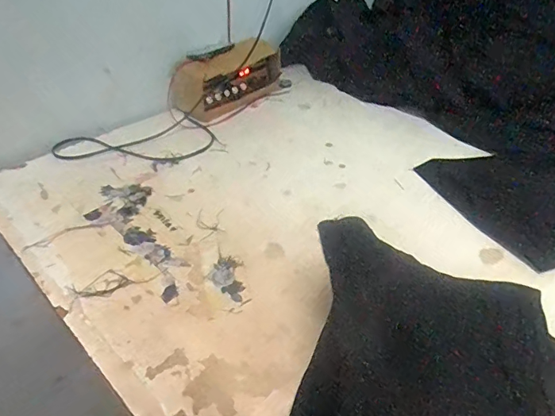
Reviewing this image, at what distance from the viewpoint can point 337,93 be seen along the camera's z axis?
80.0 cm

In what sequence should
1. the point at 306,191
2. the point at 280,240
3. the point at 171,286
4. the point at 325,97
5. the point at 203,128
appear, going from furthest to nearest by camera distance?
the point at 325,97 → the point at 203,128 → the point at 306,191 → the point at 280,240 → the point at 171,286

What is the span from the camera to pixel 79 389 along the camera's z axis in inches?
35.41

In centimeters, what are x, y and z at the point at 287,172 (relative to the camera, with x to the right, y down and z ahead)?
(1.3, -4.9, 61.6)

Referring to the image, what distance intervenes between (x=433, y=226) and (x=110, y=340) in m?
0.369

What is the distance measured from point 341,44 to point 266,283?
0.570 m

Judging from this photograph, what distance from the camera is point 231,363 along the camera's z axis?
15.45 inches

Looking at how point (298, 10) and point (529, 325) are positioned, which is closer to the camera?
point (529, 325)

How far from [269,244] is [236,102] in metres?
0.326

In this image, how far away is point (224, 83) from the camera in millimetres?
722

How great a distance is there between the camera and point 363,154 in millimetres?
643

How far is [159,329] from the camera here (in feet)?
1.386

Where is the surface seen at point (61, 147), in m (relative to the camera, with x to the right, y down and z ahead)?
(-0.312, -0.088, 0.646)

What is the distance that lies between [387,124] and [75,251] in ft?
1.583

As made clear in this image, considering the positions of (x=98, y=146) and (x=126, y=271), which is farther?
(x=98, y=146)

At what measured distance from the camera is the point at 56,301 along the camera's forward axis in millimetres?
445

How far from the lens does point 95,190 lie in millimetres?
573

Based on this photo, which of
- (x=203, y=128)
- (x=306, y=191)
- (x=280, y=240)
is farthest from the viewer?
(x=203, y=128)

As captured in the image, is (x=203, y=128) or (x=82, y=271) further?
(x=203, y=128)

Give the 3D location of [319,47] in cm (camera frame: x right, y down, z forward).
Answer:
(8.1, -30.8, 85.8)

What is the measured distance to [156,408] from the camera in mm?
362

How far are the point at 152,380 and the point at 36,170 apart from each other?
0.365 metres

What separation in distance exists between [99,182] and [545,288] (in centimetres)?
53.2
